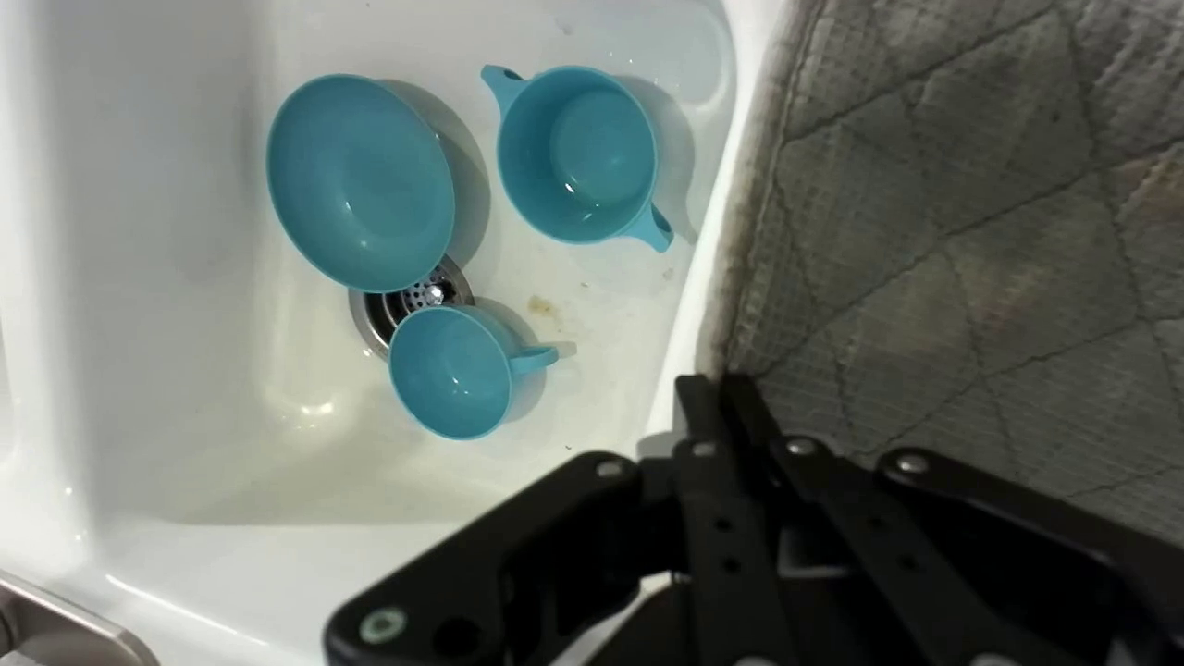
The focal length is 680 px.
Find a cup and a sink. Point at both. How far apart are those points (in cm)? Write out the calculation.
Cup: pixel (448, 371), depth: about 50.7 cm
Sink: pixel (167, 277), depth: about 46.2 cm
Difference across the image: about 19.2 cm
Depth difference = 50.7 - 46.2 = 4.5 cm
Distance = sqrt(difference across the image^2 + depth difference^2) = sqrt(19.2^2 + 4.5^2) = 19.7 cm
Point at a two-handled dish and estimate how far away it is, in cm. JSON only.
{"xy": [578, 154], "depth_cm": 42.5}
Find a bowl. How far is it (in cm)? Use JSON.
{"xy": [361, 180], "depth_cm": 48.0}
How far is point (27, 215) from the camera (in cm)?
38.2
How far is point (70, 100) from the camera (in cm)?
37.5
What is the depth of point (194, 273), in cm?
47.9
